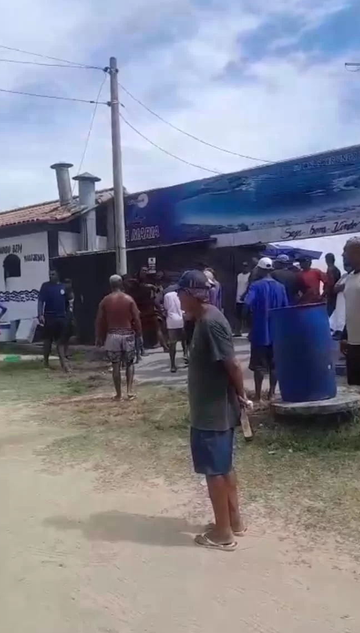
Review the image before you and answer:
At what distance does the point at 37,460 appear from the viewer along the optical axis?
21.1 feet

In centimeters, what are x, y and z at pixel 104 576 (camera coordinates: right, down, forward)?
(-42, 146, 387)

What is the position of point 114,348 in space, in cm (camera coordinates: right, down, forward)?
(-84, 42, 900)

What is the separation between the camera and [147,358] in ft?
45.1

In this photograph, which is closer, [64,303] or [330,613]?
[330,613]

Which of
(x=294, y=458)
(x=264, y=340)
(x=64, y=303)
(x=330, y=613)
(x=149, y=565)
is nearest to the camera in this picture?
(x=330, y=613)

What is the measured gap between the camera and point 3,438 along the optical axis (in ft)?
24.3

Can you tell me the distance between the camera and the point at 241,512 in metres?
4.77

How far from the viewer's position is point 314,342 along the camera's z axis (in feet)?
21.9

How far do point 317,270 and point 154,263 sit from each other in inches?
306

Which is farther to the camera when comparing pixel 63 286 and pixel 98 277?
pixel 98 277

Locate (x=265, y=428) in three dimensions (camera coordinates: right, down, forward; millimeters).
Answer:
(827, 1081, 6691)

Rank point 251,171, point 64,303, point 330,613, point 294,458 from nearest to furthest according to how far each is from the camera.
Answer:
point 330,613 < point 294,458 < point 64,303 < point 251,171

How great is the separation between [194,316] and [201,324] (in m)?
0.09

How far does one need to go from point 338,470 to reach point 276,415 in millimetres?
1369

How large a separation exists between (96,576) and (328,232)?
1130 centimetres

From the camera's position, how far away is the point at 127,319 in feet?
29.7

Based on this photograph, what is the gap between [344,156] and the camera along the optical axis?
13777mm

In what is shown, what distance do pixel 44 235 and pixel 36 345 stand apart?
3.22m

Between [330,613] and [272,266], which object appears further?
[272,266]

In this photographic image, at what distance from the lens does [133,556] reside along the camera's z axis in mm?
4136

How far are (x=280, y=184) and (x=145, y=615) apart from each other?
41.3 ft

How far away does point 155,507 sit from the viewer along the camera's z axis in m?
5.01
